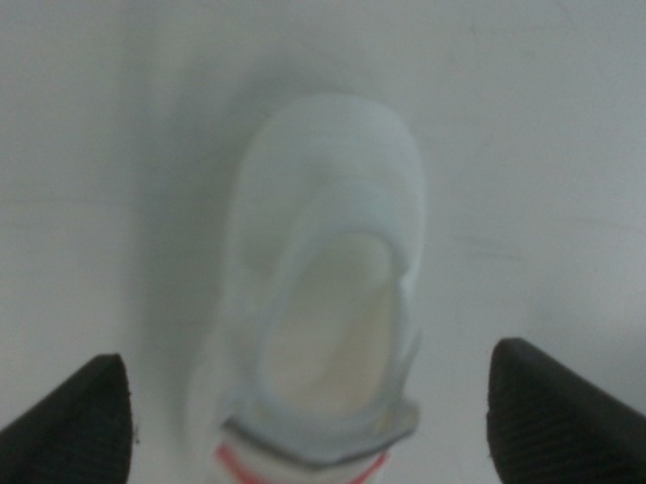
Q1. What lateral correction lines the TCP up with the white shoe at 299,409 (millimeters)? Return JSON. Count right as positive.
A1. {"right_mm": -4}

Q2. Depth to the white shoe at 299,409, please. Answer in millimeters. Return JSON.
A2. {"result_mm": 147}

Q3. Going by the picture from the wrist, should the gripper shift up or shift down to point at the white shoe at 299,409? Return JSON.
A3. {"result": "down"}

